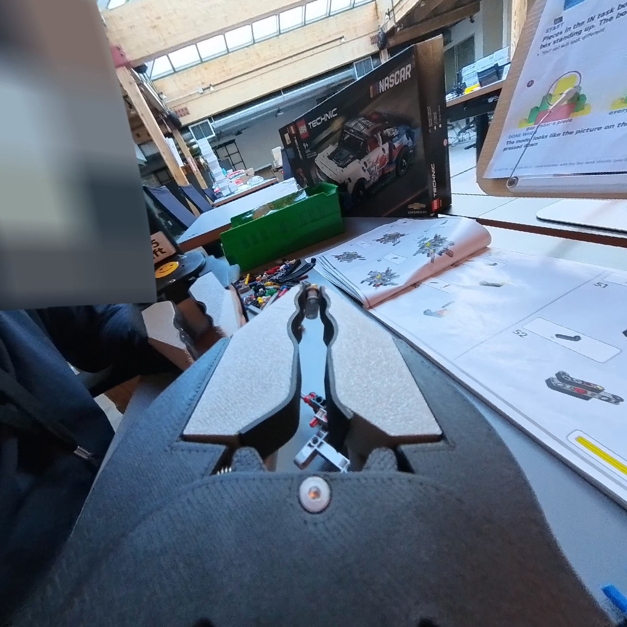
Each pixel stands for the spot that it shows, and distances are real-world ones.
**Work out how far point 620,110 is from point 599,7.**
11.3 cm.

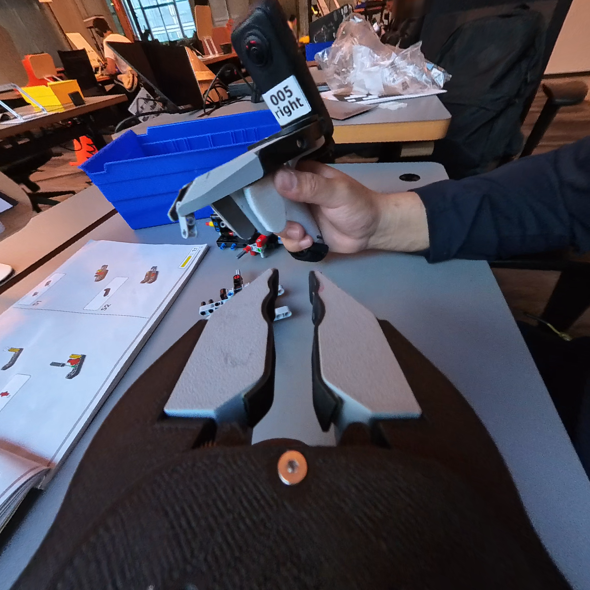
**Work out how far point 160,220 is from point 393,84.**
61.4 cm.

